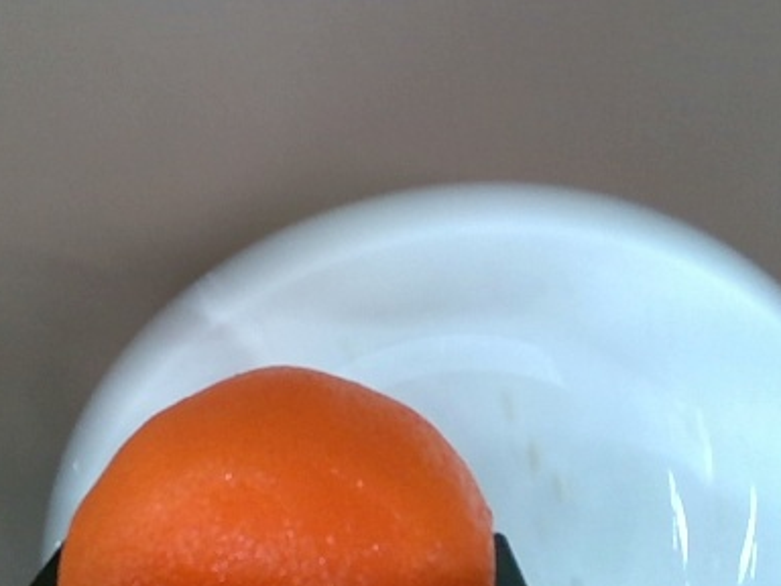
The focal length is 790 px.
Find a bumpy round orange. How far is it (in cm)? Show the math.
Pixel: (277, 564)
Edge pixels: (64, 557), (493, 557)
Size in pixels = 493 - 64 = 429 px
True size ≈ 6.6 cm
Depth = focal length · true size / size in pixels = 790 · 6.6 / 429 = 12.2 cm
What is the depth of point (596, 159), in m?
0.227
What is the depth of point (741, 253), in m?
0.236
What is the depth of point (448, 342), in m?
0.237
